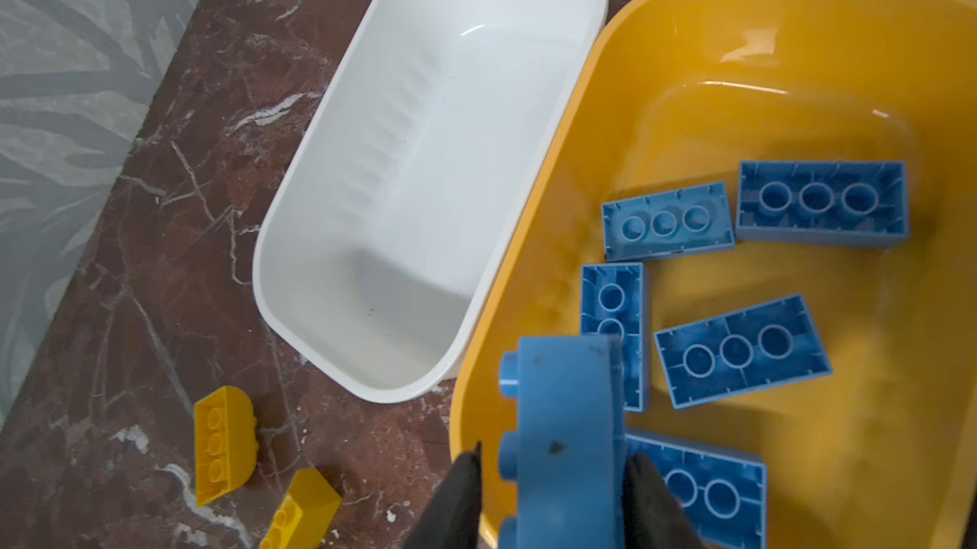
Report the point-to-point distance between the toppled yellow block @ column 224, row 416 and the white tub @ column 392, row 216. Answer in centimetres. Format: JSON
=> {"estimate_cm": 17.1}
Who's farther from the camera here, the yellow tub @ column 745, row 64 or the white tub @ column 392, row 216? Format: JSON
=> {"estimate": "white tub"}
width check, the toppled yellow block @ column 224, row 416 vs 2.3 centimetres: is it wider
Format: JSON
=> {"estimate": true}
